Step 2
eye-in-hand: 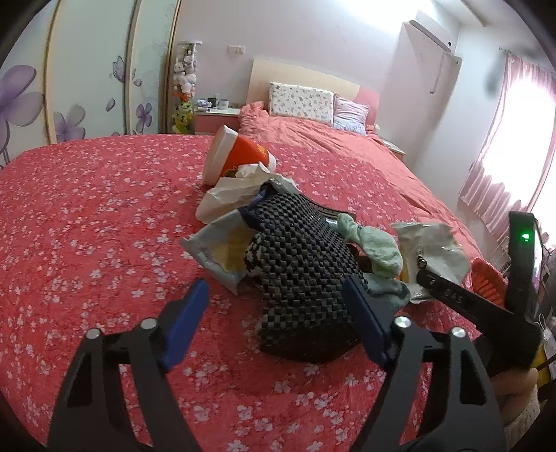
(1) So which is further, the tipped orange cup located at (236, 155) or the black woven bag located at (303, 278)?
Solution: The tipped orange cup
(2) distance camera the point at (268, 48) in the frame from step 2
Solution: 60.3 inches
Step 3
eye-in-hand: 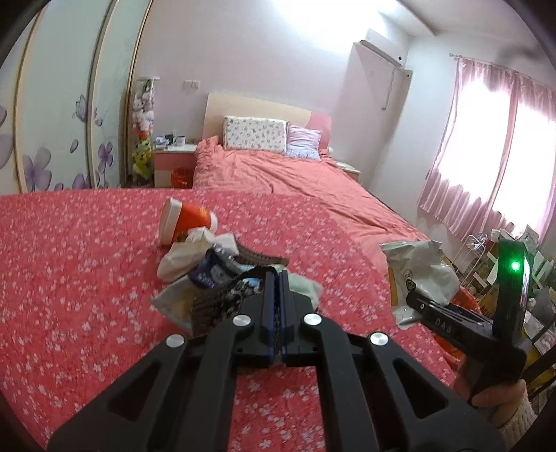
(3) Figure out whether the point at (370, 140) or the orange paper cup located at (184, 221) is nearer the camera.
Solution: The orange paper cup located at (184, 221)
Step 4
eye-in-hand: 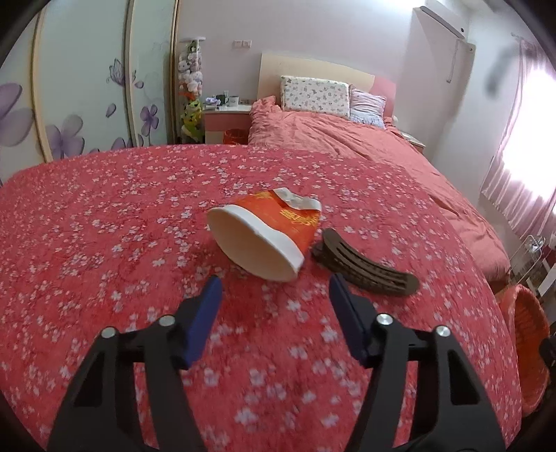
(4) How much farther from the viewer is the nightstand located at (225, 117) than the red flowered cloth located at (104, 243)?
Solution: 56.3 inches
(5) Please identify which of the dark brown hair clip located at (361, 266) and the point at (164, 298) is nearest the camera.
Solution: The point at (164, 298)
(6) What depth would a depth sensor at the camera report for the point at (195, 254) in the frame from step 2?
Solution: 6.0 inches
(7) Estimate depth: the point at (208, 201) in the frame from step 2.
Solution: 8.2 inches
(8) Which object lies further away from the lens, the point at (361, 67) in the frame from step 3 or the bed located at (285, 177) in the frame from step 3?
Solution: The point at (361, 67) in the frame from step 3
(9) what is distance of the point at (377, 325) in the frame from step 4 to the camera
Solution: 2.8 inches
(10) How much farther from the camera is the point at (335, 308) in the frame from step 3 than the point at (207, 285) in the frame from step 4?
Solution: 6.9 inches
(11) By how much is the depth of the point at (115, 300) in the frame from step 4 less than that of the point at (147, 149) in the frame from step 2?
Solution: 8.2 inches
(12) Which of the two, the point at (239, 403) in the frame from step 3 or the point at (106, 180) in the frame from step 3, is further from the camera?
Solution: The point at (106, 180) in the frame from step 3
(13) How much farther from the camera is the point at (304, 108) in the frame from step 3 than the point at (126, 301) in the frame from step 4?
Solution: 80.2 inches
